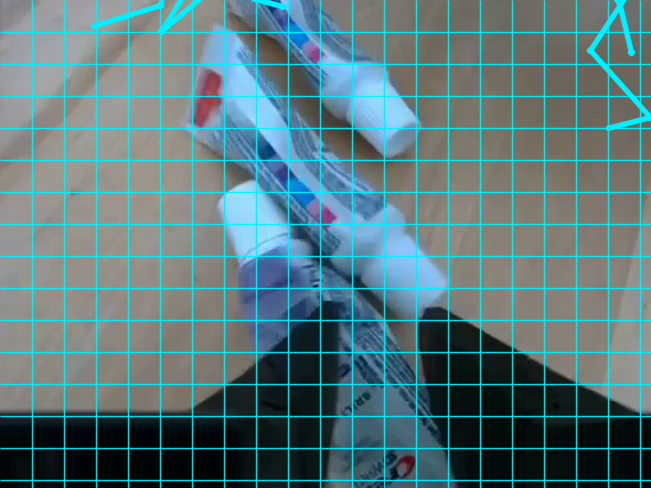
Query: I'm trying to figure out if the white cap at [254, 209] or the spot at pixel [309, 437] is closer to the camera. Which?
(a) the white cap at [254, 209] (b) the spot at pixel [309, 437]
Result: (b) the spot at pixel [309, 437]
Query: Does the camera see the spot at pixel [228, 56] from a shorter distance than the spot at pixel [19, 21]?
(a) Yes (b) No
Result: (a) Yes
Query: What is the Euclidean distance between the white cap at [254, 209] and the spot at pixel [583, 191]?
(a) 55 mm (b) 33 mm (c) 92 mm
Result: (c) 92 mm
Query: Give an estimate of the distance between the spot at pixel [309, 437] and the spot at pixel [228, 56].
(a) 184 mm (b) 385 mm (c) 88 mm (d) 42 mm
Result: (c) 88 mm
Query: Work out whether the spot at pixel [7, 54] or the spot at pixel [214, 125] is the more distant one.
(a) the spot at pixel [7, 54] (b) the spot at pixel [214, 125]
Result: (a) the spot at pixel [7, 54]
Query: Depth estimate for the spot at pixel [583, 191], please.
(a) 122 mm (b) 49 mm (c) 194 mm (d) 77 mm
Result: (a) 122 mm
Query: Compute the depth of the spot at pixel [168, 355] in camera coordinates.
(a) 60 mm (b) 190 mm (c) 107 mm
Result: (c) 107 mm
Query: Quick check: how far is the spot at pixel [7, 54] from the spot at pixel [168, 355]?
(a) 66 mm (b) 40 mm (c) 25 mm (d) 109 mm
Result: (d) 109 mm
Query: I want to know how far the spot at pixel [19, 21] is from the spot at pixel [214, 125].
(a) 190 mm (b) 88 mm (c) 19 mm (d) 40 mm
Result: (b) 88 mm
